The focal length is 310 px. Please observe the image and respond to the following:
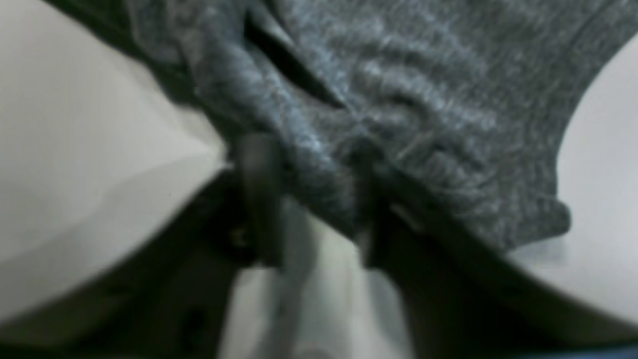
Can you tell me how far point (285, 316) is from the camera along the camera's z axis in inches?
4.63

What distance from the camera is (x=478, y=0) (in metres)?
0.136

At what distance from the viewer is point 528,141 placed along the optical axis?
0.411ft

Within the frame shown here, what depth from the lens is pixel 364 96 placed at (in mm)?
125

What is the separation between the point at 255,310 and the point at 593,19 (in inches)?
7.43

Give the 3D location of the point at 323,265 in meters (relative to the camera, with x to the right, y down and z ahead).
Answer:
(0.002, 0.034, 0.122)

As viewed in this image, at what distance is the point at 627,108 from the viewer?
0.141 m

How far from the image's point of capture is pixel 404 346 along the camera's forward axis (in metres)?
0.118

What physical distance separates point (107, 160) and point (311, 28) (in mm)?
99

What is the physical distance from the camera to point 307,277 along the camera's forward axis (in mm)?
121

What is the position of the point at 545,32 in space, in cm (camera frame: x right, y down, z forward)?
(9.7, -6.3, 13.3)

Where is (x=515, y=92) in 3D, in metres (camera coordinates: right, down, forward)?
(0.082, -0.036, 0.130)

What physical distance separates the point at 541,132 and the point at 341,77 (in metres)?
0.085

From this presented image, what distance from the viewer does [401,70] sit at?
0.127 m

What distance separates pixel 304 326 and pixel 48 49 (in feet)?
0.529

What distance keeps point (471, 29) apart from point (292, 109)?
0.283 ft

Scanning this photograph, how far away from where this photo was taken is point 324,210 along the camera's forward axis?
118 millimetres

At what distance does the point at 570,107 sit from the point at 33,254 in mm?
225
